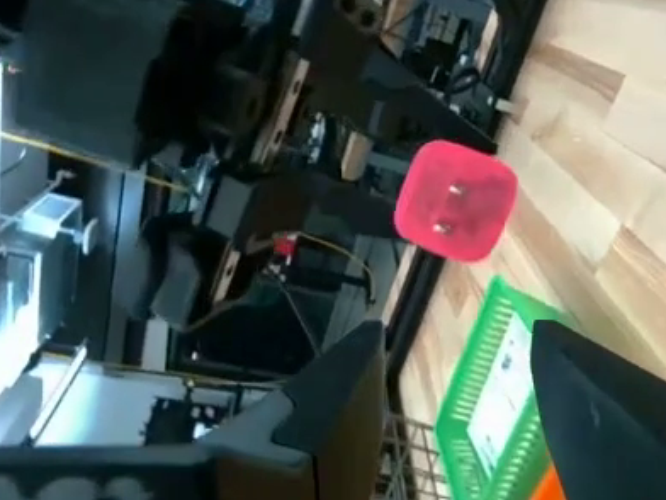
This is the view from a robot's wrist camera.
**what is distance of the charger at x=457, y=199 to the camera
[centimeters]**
It's 17.3 cm away.

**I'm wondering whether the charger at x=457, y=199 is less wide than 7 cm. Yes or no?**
Yes.

